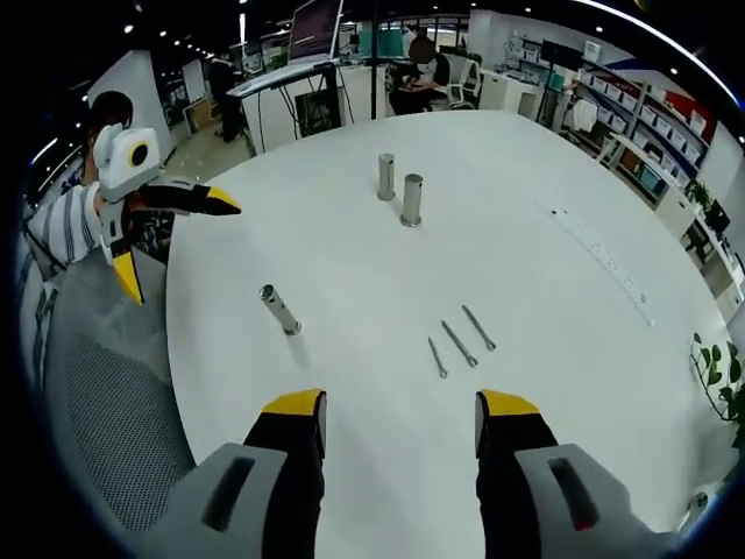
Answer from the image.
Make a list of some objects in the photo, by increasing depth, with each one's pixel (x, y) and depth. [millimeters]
- silver metal cylinder pin: [270, 297]; 168 mm
- white cabinet: [503, 92]; 2092 mm
- white office chair: [462, 91]; 2336 mm

